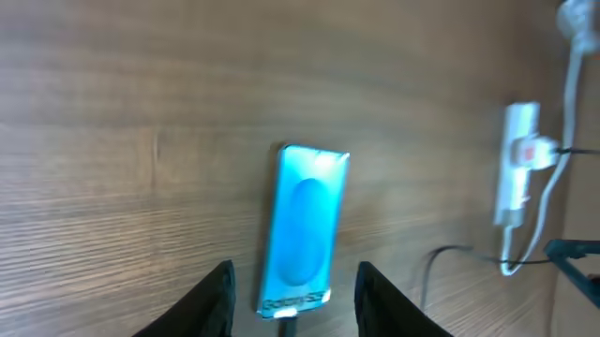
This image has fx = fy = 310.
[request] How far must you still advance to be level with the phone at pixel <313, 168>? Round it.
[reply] The phone at pixel <313, 168> is 6 in ahead.
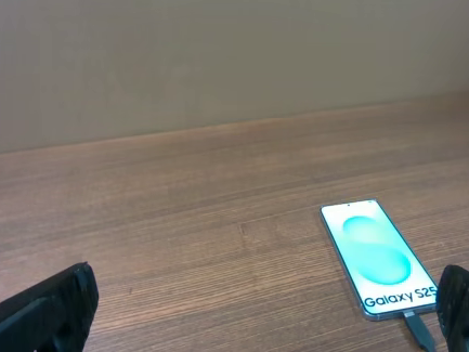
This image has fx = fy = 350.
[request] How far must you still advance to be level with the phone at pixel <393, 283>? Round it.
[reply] The phone at pixel <393, 283> is 6 in ahead.
